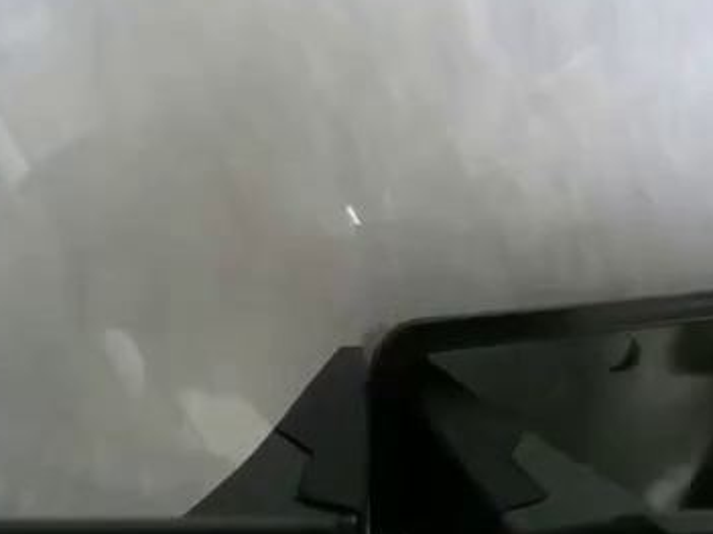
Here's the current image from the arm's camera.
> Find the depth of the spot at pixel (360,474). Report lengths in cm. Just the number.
6.6
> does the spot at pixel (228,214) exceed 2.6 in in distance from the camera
Yes
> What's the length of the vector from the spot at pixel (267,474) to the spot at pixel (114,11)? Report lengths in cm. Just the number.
10.5
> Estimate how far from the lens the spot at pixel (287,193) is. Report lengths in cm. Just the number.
14.2
